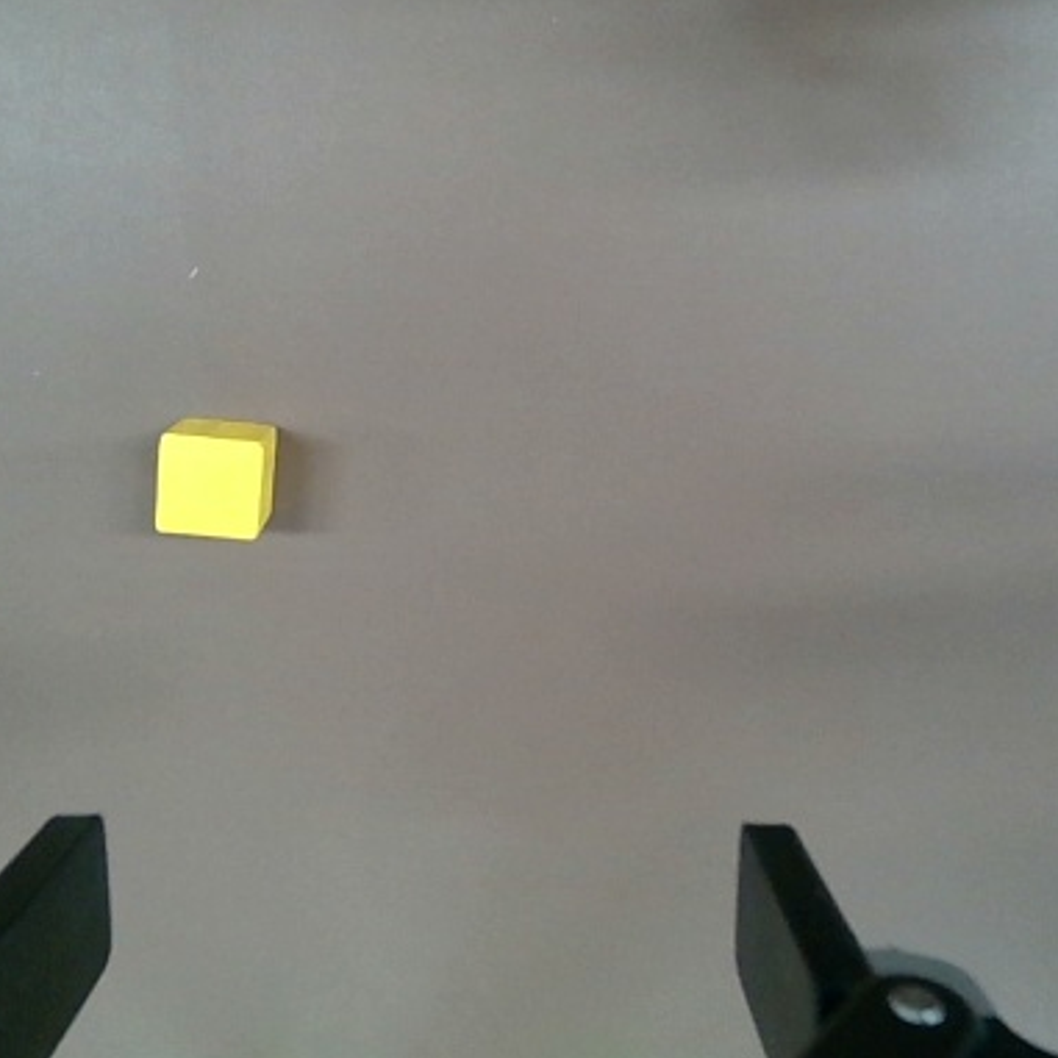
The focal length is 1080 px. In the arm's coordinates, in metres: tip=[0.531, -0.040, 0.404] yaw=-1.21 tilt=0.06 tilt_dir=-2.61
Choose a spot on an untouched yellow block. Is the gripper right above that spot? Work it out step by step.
Untouched yellow block: at (217, 484)
Going straight down, the gripper lands at: (468, 438)
Gap right in the image ~ -0.121 m
Gap up in the image ~ -0.014 m
Image right, in the arm's axes = (cos(yaw), sin(yaw)) = (cos(-1.21), sin(-1.21)) = (0.353, -0.936)
Image up, in the arm's axes = (-sin(yaw), cos(yaw)) = (0.936, 0.353)
Move = gap right * image right + gap up * image up = -0.121 * (0.353, -0.936) + (-0.014) * (0.936, 0.353) = (-0.056, 0.108) m
Goal = tip + move = (0.531, -0.040) + (-0.056, 0.108) = (0.475, 0.068) m
Distance to move = sqrt((-0.056)**2 + 0.108**2) = 0.122 m
Lined up (within 0.02 m)? 0.122 >= 0.02, so no
